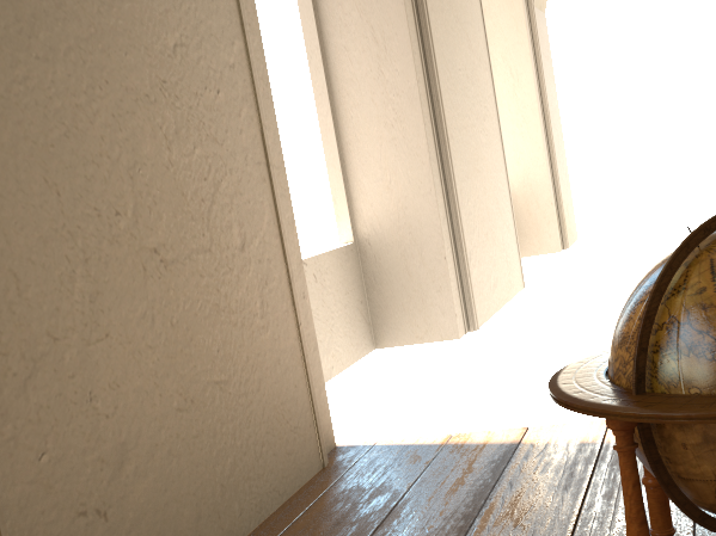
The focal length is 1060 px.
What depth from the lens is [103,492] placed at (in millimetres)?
4317

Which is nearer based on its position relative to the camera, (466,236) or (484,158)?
(466,236)

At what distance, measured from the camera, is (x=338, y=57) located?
10749mm

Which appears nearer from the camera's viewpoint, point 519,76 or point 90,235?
point 90,235

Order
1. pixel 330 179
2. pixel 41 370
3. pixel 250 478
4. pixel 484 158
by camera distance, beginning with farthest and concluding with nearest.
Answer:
pixel 484 158 → pixel 330 179 → pixel 250 478 → pixel 41 370

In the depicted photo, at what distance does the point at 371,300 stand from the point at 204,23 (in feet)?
17.7

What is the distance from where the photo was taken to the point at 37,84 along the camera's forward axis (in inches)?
171

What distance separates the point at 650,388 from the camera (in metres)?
2.97

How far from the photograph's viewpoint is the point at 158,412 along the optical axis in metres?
4.82

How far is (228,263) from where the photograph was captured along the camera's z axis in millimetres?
5751

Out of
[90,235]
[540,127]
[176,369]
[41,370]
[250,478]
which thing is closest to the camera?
[41,370]

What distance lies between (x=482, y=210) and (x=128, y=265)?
7.81 metres

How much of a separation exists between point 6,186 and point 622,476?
2507mm

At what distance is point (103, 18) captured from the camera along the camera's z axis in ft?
16.1

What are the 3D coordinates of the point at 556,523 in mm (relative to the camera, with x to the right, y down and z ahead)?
(921, 1187, 4859)

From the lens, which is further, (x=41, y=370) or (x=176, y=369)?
(x=176, y=369)

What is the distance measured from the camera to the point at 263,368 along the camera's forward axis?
5.97 m

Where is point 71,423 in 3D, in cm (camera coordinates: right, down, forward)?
(-114, 62, 418)

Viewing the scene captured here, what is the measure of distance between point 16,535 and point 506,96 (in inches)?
603

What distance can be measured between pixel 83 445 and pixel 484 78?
999 centimetres

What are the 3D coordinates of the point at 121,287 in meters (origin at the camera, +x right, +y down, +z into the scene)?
(-1.05, 0.09, 4.69)

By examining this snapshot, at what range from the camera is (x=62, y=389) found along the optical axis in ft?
13.7

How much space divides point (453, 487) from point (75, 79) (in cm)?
286
